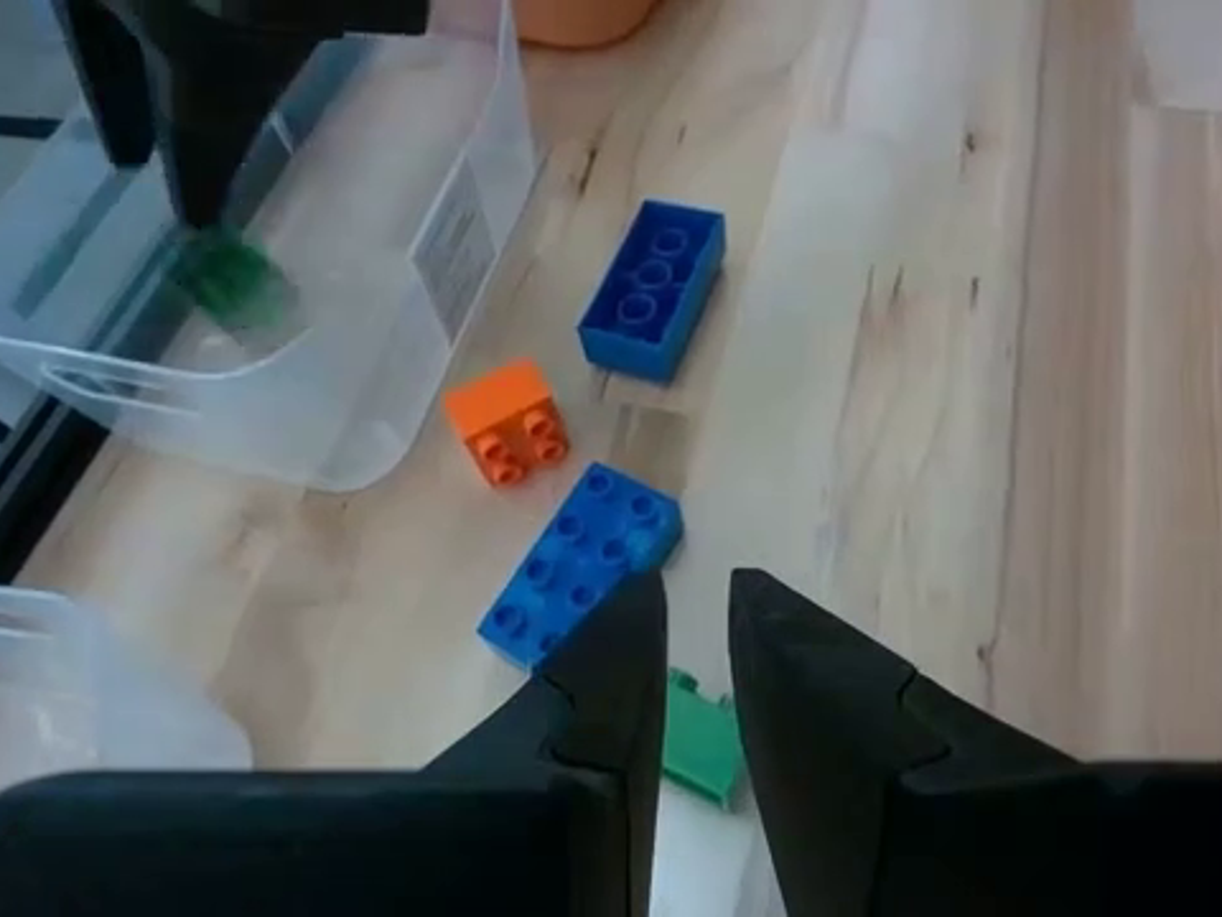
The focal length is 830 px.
Can you tell whether the orange block at (507, 419) is broader than 7 cm? True or false? -> False
What distance is the blue block at (581, 559) from the camera at? -> Around 24.5 cm
